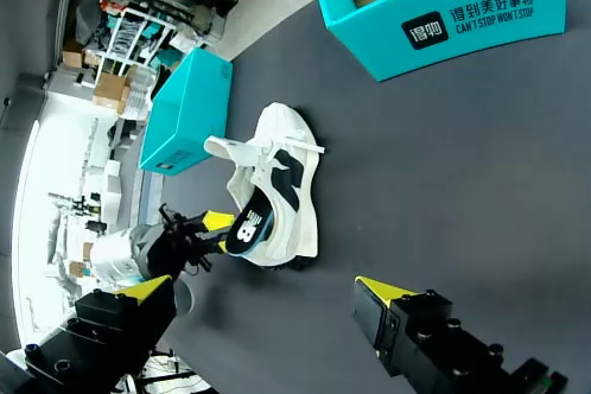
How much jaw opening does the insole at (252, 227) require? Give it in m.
0.047 m
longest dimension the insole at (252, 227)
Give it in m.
0.091 m
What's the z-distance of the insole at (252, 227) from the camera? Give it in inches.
13.2 in
